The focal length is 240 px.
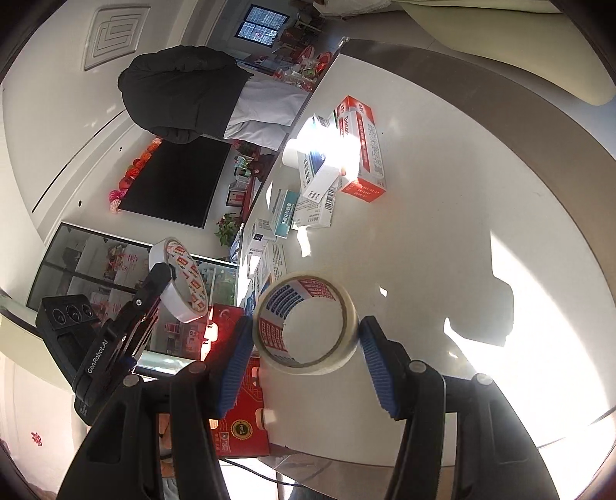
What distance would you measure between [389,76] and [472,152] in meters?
0.180

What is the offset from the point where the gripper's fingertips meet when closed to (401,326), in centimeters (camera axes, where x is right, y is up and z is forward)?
(6.4, -1.0, 1.8)

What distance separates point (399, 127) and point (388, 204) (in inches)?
3.15

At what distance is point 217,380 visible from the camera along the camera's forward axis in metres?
0.066

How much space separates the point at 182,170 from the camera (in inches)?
98.41

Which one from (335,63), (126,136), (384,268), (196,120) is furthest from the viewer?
(126,136)

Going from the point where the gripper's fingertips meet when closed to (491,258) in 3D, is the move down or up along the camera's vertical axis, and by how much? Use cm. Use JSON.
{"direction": "up", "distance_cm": 3.6}

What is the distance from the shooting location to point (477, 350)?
3.65 inches

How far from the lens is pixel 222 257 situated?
2247 millimetres

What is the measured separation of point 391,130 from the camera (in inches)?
7.76

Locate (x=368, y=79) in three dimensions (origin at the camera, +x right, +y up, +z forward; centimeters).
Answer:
(8.7, 25.0, 25.5)

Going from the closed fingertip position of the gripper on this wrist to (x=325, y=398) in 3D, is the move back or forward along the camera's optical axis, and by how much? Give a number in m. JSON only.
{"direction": "forward", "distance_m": 0.071}

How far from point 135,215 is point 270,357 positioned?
2.536m

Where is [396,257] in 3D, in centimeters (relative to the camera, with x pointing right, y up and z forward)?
(6.7, 0.1, 16.7)

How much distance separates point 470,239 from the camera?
0.112 meters

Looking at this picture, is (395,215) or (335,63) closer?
(395,215)

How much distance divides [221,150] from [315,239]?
3454 mm

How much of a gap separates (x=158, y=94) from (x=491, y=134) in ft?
3.610

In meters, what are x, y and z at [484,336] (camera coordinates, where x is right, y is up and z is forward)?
(0.092, -0.040, 0.092)

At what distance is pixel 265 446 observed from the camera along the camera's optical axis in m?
0.284

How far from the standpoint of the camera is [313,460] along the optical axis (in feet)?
0.599

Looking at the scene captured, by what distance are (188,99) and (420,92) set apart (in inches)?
37.02

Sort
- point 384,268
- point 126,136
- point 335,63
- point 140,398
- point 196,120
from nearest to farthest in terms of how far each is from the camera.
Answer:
point 140,398, point 384,268, point 335,63, point 196,120, point 126,136

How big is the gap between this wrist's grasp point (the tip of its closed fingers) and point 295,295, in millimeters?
18

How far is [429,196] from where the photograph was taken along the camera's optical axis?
0.482 feet

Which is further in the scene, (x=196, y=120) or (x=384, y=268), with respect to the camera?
(x=196, y=120)

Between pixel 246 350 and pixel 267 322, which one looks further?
pixel 267 322
